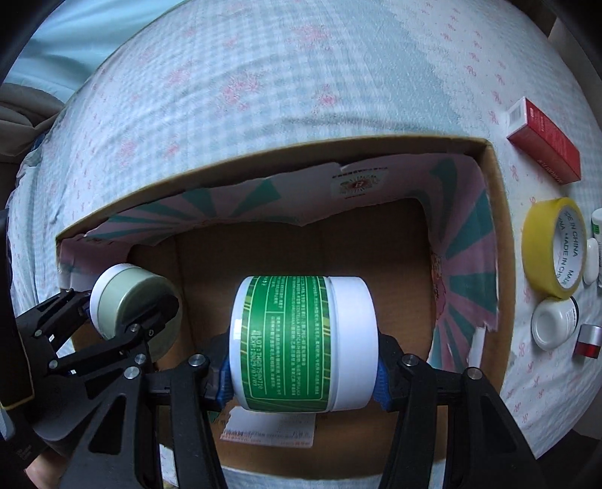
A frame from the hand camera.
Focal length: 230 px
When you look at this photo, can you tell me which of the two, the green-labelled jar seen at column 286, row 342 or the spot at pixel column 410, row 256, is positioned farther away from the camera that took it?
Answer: spot at pixel column 410, row 256
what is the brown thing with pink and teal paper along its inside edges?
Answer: it's an open cardboard box.
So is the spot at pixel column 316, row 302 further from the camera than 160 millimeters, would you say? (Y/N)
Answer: N
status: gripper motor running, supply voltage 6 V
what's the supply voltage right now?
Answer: 6 V
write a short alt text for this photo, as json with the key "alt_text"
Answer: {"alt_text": "a black gripper holding a white jar with a green label over an open cardboard box on a patterned cloth"}
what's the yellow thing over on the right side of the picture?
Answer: a roll of tape
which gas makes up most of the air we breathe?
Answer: nitrogen
